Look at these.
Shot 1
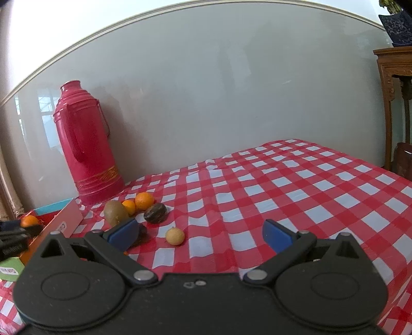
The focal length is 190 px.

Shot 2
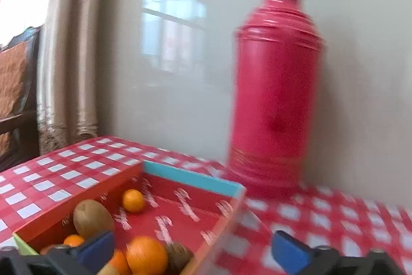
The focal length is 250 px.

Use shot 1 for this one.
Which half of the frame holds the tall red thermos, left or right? left
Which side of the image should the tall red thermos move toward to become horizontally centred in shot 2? left
